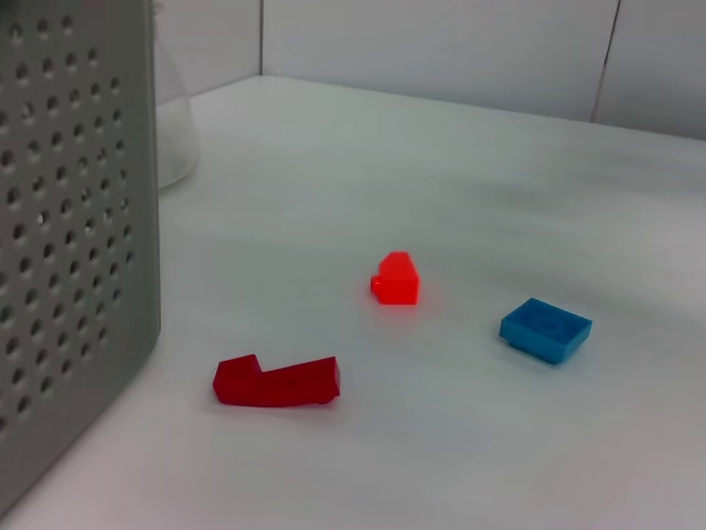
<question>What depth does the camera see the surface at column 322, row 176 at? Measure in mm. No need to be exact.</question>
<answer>515</answer>
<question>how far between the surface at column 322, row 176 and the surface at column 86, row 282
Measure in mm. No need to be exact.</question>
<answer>313</answer>
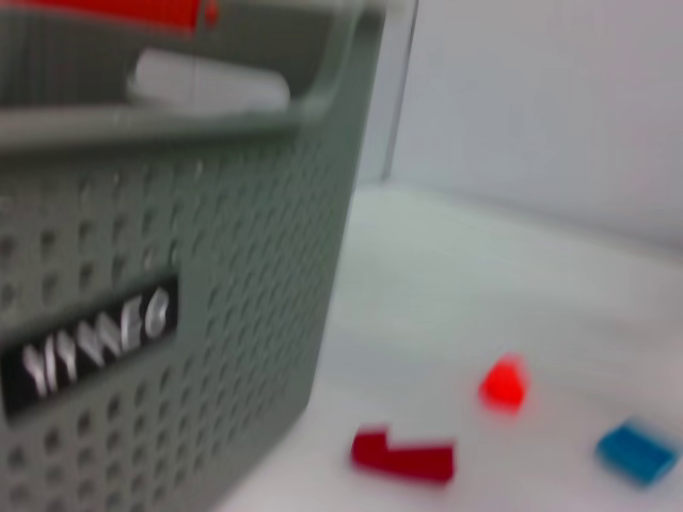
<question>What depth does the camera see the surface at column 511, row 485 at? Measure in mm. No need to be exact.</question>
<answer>307</answer>
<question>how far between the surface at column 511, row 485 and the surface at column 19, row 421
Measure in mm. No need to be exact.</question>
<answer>228</answer>
